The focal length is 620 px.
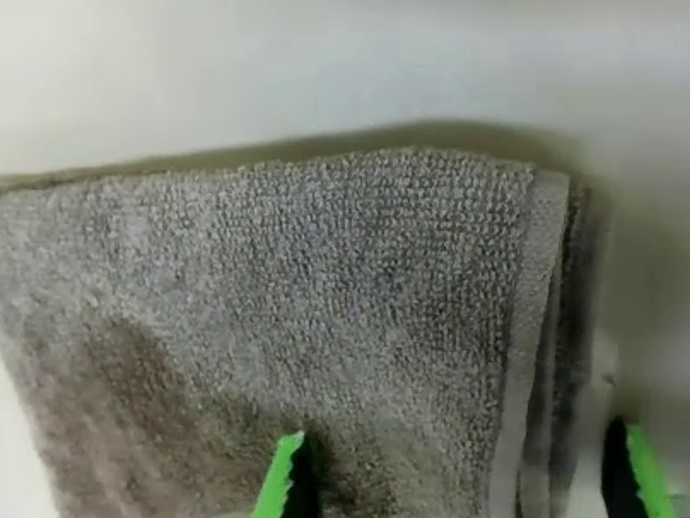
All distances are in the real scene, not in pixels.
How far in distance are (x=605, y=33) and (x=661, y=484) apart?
8.6cm

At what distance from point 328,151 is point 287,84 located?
0.66 inches

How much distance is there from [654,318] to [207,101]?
0.362ft

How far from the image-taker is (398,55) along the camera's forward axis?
0.399 ft

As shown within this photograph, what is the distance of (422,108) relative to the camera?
124 millimetres

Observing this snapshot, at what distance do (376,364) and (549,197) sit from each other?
1.98 inches

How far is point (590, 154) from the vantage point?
0.388 ft

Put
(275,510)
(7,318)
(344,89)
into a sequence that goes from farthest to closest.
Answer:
(7,318) > (344,89) > (275,510)

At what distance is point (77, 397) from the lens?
0.161 metres

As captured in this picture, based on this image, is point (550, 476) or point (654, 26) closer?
point (654, 26)

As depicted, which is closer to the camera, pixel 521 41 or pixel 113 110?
pixel 521 41

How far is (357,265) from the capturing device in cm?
12.0

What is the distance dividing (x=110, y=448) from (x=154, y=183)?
0.272 ft

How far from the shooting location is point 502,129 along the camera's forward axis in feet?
0.398

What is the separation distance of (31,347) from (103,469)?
0.042m

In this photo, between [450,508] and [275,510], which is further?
[450,508]

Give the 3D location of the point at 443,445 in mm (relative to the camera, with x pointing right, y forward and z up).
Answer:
(21, 130, -40)

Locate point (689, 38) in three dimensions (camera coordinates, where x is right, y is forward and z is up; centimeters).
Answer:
(6.8, 10.5, 4.4)

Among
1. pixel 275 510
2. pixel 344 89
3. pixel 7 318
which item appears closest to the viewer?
pixel 275 510

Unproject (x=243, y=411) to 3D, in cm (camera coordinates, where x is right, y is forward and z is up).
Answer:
(-2.5, 14.7, -3.7)

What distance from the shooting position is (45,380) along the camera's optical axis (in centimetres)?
16.2

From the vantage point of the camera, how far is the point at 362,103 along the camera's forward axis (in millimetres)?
127

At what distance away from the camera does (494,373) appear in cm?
12.0
